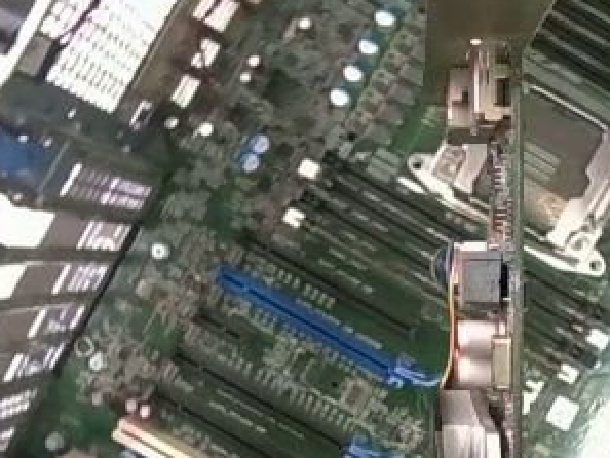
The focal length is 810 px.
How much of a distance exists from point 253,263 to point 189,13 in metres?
0.111

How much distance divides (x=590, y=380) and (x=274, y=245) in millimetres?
158

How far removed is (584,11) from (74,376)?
0.940 feet

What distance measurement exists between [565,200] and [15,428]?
26.7 cm

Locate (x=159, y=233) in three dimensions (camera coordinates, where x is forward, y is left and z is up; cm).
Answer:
(38.6, 6.5, -0.3)

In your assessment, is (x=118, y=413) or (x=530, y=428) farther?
(x=118, y=413)

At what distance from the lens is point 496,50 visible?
5.61 inches

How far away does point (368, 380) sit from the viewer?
14.50 inches

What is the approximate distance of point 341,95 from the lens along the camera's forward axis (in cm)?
36.9

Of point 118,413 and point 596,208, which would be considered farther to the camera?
point 118,413

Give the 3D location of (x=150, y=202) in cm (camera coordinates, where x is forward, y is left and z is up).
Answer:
(38.3, 6.8, 1.1)

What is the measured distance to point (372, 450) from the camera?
14.20 inches

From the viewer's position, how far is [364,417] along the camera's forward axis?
1.207 feet

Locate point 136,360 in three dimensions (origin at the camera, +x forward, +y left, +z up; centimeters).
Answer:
(38.4, 7.6, -6.1)

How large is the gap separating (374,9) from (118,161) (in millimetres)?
135

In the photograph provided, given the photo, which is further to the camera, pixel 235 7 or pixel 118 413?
pixel 118 413

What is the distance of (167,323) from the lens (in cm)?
38.3

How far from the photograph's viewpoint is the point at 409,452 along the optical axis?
36.3 cm

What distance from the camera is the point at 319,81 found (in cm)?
37.7

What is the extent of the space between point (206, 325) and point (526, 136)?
0.168 meters

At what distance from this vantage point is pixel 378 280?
1.211 ft
